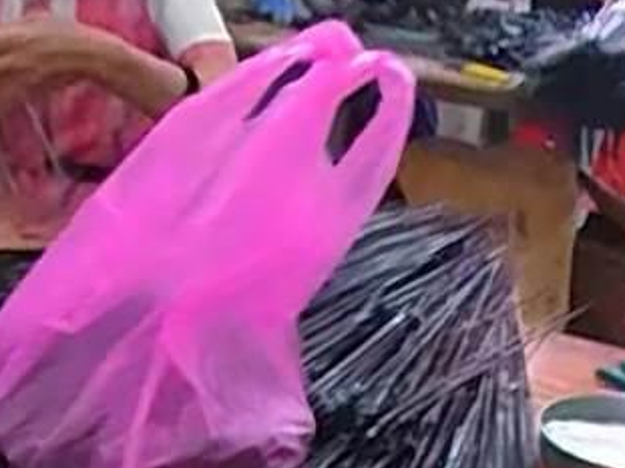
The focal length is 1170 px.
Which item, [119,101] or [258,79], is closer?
[258,79]

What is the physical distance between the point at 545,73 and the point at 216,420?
178.0cm

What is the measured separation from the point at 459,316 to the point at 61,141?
2.531ft

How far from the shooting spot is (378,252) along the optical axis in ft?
3.567

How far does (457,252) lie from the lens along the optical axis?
117.3cm

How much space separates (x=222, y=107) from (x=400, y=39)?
2.032 metres

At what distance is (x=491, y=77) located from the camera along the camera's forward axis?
2.252 m

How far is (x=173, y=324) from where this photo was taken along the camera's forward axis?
2.302 ft

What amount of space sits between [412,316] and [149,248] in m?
0.358

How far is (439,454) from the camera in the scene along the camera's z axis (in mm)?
783

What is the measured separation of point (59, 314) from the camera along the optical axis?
695 millimetres

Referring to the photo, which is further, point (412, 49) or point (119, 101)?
point (412, 49)

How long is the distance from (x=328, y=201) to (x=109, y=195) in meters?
0.131

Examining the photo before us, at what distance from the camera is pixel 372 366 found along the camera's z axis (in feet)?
2.841

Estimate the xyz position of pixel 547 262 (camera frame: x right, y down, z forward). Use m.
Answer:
(0.547, 0.065, 2.693)

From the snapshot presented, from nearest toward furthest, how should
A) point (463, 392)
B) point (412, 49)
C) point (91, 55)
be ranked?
point (463, 392), point (91, 55), point (412, 49)

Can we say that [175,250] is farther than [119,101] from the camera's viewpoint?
No

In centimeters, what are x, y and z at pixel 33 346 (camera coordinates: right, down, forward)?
(-16.4, 6.7, 70.5)

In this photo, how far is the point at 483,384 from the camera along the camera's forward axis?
3.001ft

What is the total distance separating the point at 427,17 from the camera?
2.738 meters

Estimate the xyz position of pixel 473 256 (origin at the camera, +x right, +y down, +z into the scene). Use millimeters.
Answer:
(162, 22, 1171)

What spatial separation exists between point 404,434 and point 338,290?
20.3 centimetres

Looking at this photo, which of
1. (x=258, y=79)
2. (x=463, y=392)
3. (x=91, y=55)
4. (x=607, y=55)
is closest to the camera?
(x=258, y=79)
